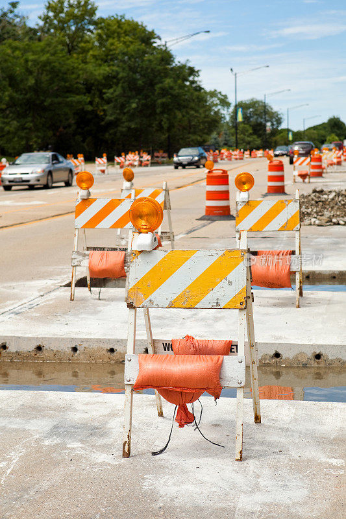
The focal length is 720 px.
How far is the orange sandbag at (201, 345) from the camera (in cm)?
414.1
